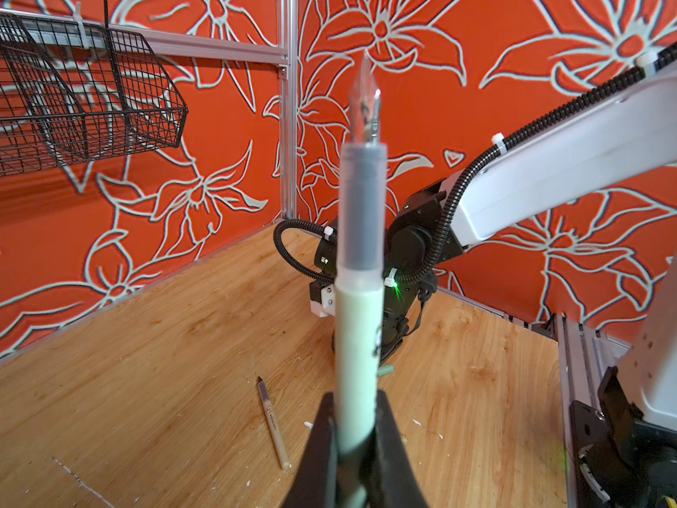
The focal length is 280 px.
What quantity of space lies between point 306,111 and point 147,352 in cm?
60.3

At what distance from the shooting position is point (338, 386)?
7.5cm

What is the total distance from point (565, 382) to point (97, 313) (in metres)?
0.810

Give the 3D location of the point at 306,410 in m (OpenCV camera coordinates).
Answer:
(-0.044, 0.200, 0.400)

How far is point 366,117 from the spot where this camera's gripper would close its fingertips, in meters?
0.084

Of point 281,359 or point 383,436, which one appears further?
point 281,359

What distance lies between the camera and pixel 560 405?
428mm

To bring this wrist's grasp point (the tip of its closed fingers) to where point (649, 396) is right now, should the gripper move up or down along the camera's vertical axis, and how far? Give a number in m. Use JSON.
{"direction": "down", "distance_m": 0.078}

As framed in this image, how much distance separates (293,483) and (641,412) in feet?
1.247

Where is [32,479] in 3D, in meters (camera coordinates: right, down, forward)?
(-0.324, 0.223, 0.324)

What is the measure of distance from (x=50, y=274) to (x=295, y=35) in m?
0.651

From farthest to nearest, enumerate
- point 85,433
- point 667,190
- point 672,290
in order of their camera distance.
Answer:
point 667,190 > point 85,433 > point 672,290

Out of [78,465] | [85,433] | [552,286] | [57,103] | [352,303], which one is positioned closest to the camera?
[352,303]

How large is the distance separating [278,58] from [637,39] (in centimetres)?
65.0

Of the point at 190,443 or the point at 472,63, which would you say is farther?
the point at 472,63

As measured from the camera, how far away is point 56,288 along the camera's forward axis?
0.480 metres

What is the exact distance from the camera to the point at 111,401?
0.393m

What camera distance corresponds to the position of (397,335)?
362 millimetres

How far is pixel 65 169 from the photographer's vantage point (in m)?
0.439

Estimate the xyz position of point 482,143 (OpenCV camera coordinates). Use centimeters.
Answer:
(28.6, -20.5, 54.4)

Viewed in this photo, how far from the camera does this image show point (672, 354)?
0.238 meters

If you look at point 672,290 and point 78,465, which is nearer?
point 672,290

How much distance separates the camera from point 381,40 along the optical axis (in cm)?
57.0

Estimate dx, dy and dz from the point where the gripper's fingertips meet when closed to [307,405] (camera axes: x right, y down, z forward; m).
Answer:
(-0.045, 0.149, 0.310)

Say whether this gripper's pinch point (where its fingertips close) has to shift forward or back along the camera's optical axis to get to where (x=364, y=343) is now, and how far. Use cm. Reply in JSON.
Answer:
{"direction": "back", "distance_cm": 2.6}

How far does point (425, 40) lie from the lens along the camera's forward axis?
52.7 centimetres

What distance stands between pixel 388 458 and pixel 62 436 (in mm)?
471
